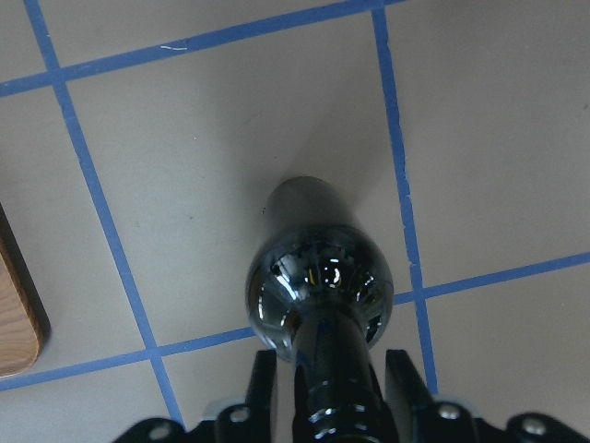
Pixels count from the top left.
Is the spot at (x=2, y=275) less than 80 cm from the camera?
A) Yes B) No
A) Yes
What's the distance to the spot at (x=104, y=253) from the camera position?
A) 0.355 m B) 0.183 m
A) 0.355 m
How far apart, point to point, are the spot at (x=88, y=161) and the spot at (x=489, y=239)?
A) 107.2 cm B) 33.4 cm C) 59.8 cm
B) 33.4 cm
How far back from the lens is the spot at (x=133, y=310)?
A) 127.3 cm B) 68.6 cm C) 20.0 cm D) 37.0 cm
D) 37.0 cm
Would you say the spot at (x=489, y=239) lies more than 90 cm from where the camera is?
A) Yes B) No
B) No
